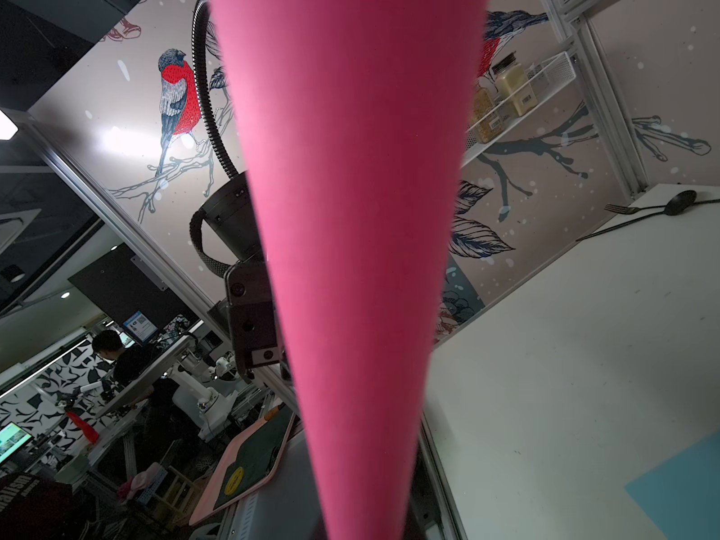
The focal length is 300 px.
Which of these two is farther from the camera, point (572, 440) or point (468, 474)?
point (468, 474)

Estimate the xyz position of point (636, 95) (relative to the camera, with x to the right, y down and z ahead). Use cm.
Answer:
(59.4, -35.0, 64.0)

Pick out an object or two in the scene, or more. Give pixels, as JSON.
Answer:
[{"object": "paper", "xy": [349, 187]}]

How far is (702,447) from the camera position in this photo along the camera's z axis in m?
0.335

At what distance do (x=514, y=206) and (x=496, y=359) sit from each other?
0.373m

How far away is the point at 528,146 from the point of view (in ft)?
2.398

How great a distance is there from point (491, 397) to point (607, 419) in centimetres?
17.4

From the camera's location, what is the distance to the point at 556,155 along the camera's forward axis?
2.425 feet

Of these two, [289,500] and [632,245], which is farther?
[289,500]

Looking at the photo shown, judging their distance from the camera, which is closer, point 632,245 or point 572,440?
point 572,440

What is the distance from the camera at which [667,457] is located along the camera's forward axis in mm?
348

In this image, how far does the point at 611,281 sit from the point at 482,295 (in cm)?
29.6

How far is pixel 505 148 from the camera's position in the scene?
73.0 cm

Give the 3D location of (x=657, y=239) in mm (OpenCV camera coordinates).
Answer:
(571, -55, 575)

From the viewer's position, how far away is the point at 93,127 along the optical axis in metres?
0.647

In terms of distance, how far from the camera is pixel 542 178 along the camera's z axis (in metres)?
0.753

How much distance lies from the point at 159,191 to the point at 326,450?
79.0cm

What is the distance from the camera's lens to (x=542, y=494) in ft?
1.307
